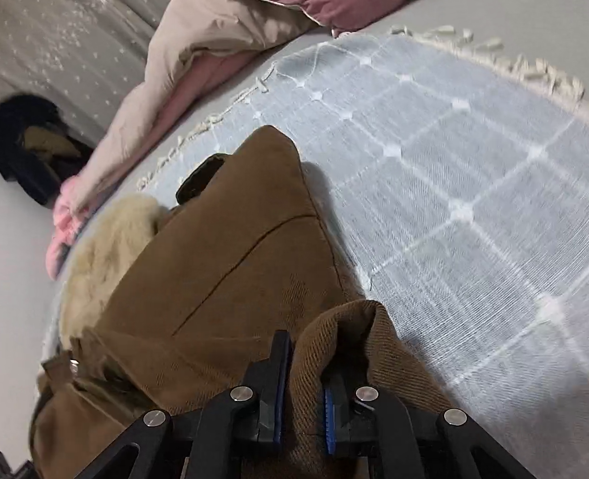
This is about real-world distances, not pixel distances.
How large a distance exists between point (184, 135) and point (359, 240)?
17.21 inches

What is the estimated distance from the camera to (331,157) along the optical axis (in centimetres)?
20.8

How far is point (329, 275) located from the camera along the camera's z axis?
0.469 feet

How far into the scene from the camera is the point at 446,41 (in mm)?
211

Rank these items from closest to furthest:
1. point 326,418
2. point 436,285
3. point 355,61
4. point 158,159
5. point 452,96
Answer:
point 326,418 < point 436,285 < point 452,96 < point 355,61 < point 158,159

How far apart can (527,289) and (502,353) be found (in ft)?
0.102

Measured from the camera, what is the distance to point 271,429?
64 millimetres

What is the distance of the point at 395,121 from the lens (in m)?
0.192

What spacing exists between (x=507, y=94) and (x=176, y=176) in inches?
15.47

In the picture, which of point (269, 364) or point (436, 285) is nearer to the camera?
point (269, 364)

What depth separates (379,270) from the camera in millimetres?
143

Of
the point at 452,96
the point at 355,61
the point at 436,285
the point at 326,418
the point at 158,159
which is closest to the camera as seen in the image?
the point at 326,418

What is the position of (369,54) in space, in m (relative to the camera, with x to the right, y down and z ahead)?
(0.080, -0.206, 0.261)

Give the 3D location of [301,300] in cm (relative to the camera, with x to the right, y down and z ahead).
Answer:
(0.3, 3.0, 13.8)

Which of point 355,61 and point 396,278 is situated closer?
point 396,278

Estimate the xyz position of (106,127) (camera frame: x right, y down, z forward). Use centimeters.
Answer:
(-156.5, -95.7, 188.1)

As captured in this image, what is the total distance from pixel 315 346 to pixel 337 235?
8.7cm

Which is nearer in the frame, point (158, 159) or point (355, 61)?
point (355, 61)

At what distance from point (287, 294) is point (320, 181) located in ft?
0.309

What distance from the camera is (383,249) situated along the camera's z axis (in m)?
0.148

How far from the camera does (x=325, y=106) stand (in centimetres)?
25.1

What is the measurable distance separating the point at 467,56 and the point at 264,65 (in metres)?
0.374

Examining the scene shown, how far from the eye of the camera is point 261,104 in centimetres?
33.6
